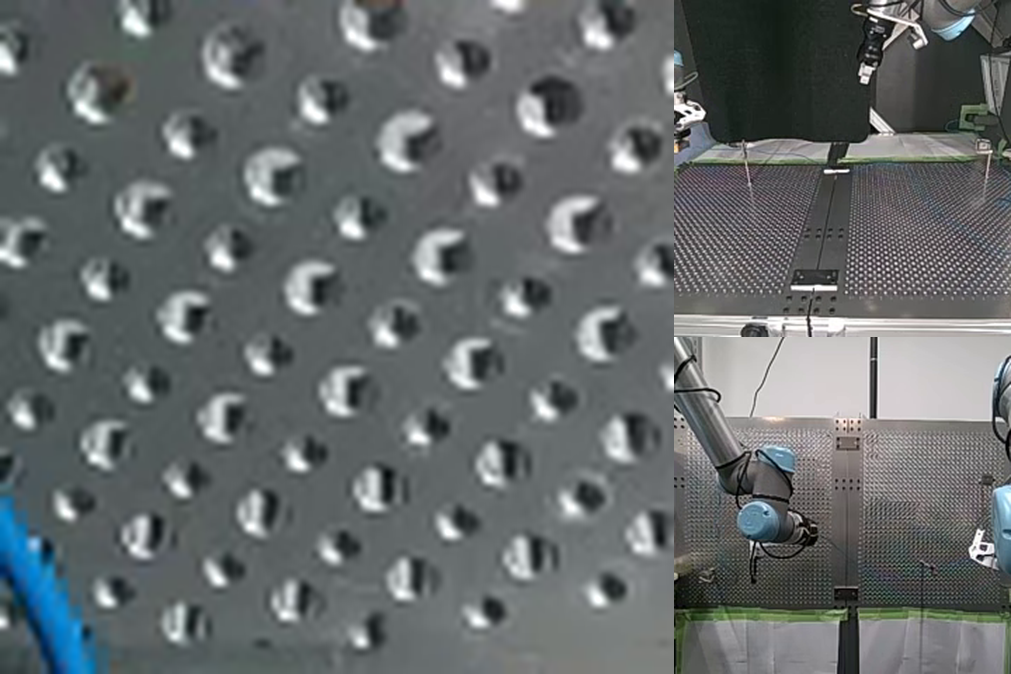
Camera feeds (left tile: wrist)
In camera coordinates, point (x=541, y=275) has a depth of 31 cm.
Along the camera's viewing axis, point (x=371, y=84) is 29 cm out.
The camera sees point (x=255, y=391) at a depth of 32 cm.
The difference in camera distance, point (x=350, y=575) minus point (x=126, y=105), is 5 cm.
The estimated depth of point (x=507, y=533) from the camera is 34 cm.
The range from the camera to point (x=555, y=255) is 31 cm.
